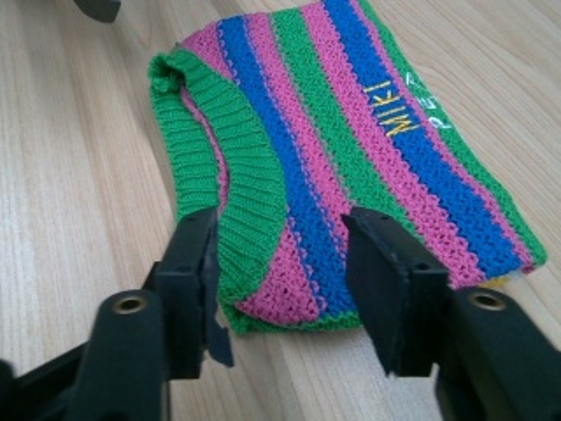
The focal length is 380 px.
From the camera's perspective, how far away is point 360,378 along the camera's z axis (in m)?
0.14

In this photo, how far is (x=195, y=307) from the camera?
0.223 ft

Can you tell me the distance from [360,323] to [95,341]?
9.7 cm

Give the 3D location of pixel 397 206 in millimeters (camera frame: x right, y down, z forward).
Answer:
(43, -2, 146)

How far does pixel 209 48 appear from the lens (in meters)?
0.19

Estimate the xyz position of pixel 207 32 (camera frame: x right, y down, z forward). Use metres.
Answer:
(-0.037, -0.091, 0.191)

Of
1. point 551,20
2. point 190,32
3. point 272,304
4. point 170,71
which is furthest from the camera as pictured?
point 551,20

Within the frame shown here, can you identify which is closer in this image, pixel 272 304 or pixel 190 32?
pixel 272 304

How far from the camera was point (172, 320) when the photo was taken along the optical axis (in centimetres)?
6.8

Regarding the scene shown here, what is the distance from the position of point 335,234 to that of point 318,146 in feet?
0.15

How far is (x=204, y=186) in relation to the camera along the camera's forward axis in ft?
0.50

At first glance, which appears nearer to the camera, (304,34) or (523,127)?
(304,34)

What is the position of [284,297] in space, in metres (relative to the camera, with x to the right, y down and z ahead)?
(0.001, 0.030, 0.131)

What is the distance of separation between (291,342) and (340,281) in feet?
0.11

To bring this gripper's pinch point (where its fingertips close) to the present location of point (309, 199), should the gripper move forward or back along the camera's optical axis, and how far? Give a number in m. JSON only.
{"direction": "forward", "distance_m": 0.035}

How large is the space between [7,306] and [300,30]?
178 millimetres

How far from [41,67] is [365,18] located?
0.550 ft

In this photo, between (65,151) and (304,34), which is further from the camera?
(304,34)

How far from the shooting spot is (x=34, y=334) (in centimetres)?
12.2

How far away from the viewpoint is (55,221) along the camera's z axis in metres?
0.14

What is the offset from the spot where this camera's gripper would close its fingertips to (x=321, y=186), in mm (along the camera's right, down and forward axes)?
(16, -16, 39)

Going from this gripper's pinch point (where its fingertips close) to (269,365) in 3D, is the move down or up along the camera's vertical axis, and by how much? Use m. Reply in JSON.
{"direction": "down", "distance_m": 0.047}

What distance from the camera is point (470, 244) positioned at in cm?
14.2

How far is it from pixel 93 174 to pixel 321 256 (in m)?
0.10

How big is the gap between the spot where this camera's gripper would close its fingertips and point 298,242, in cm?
1.9

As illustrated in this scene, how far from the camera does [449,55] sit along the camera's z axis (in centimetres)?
24.8

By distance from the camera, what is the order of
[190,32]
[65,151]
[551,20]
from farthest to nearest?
[551,20]
[190,32]
[65,151]
